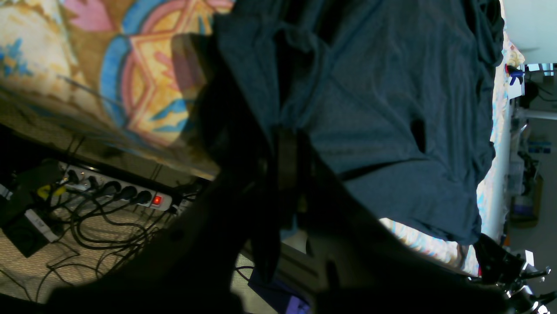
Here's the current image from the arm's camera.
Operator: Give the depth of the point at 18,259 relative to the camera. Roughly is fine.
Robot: 58 cm from the camera.
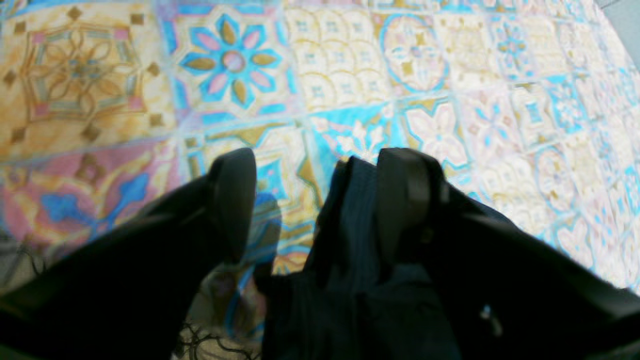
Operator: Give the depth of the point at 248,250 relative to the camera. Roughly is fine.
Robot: 17 cm from the camera.
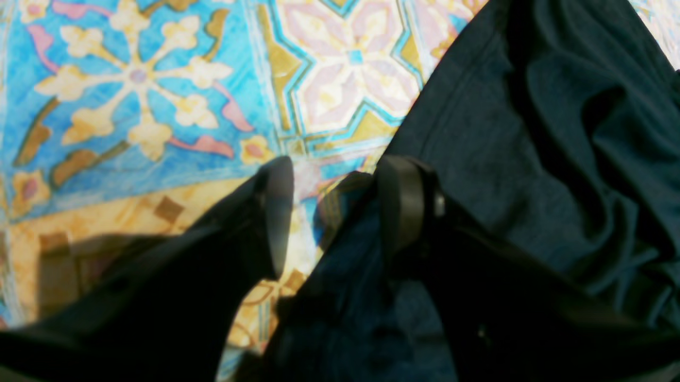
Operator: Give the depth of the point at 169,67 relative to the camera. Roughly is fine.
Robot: 10 cm from the camera.
